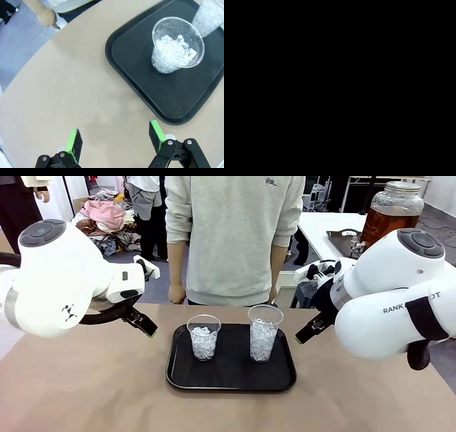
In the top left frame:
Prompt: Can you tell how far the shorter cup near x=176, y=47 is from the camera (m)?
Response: The camera is 0.191 metres from the shorter cup near x=176, y=47.

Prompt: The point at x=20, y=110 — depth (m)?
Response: It's about 0.314 metres away.

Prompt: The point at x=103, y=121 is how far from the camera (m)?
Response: Roughly 0.282 metres from the viewpoint.

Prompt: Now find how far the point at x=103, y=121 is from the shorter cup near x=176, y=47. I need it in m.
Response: That's roughly 0.217 metres.

